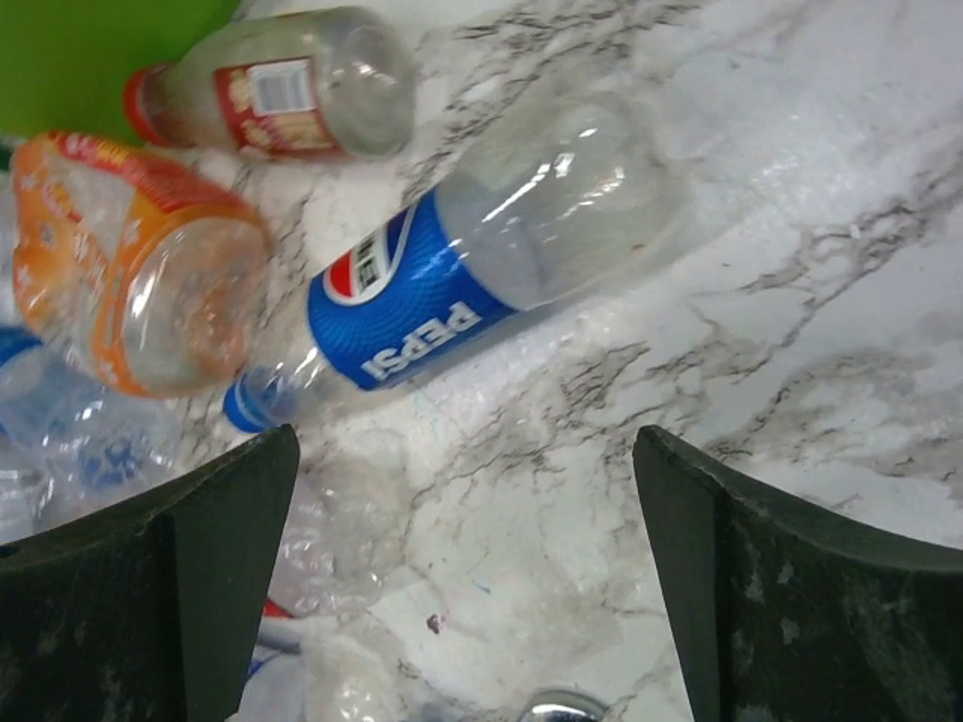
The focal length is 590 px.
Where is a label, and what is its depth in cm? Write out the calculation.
Pixel: (399, 301)
Endpoints: (359, 243), (435, 355)
Apparent size = √((435 − 359)² + (355 − 243)²) = 135 px
Actual size ≈ 5.0 cm
Depth = focal length × actual size / apparent size = 590 × 5.0 / 135 = 21.9 cm
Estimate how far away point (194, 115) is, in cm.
26.0
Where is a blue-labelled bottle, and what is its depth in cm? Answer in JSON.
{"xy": [101, 442], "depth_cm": 35.5}
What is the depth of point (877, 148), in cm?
18.9
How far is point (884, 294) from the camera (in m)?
0.193
